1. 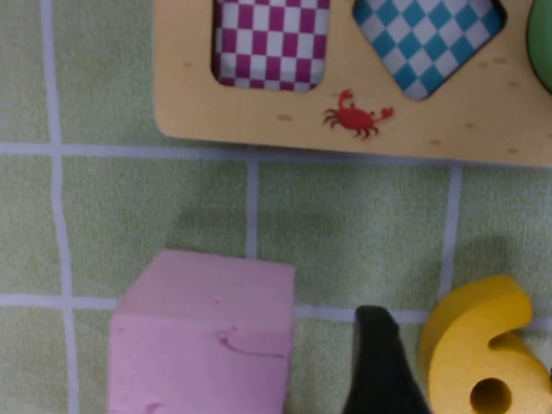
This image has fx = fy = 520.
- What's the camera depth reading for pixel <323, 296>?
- Somewhere near 13.4 cm.
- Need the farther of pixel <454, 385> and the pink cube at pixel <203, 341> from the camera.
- Pixel <454, 385>.
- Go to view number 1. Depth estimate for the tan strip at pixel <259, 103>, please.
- Roughly 11.5 cm from the viewpoint.
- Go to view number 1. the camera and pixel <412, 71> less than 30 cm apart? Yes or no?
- yes
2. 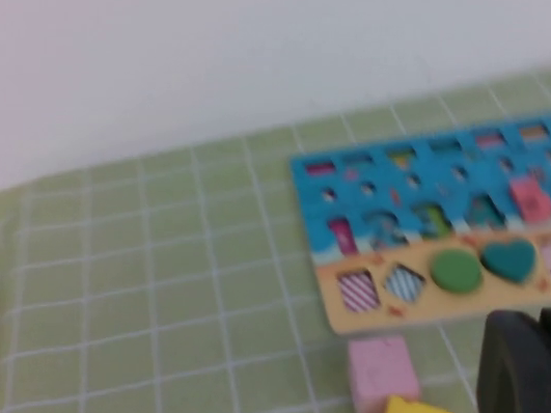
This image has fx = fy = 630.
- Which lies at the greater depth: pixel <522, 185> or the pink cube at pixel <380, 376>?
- That's pixel <522, 185>.
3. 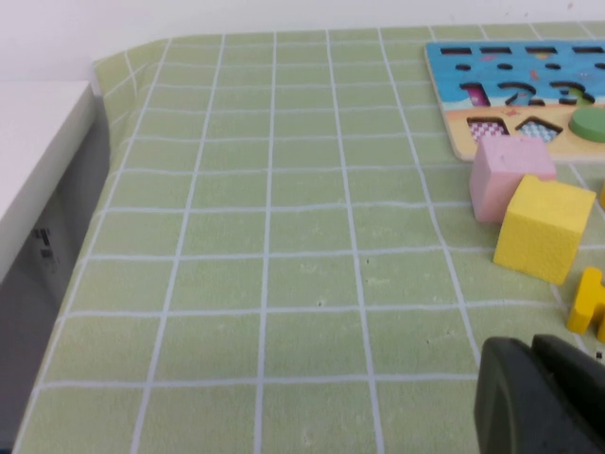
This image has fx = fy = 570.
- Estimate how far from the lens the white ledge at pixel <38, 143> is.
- Roughly 48.0 cm from the viewpoint.
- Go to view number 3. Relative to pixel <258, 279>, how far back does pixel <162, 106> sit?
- Something like 15.0 cm.
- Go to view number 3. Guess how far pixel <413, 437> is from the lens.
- Looks like 22.5 cm.
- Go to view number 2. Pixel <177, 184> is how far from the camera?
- The camera is 55.1 cm from pixel <177, 184>.
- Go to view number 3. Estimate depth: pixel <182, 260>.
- Its depth is about 30.7 cm.
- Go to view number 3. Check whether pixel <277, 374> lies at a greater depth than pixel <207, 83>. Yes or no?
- no
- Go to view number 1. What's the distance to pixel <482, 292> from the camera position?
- Somewhere near 12.5 cm.
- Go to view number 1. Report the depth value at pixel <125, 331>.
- Roughly 9.9 cm.
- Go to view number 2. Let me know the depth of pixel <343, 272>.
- About 46.3 cm from the camera.
